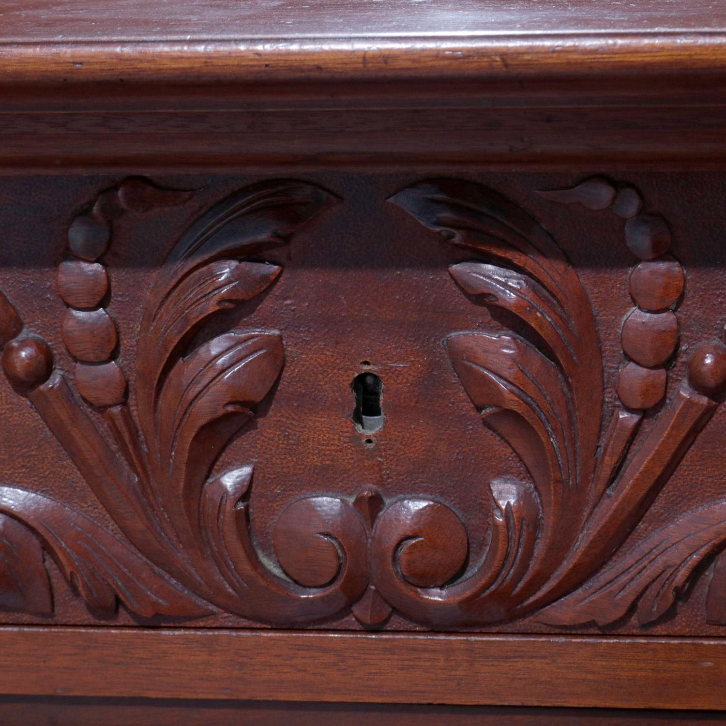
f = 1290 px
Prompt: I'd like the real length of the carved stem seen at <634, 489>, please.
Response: That's around 9.1 cm.

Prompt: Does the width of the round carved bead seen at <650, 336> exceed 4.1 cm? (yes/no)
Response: No.

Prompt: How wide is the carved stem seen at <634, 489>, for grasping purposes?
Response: Around 1.3 cm across.

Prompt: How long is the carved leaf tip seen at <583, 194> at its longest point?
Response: It comes to about 2.4 cm.

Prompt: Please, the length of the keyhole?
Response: Approximately 2.0 cm.

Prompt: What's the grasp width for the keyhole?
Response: I'd put it at 0.8 cm.

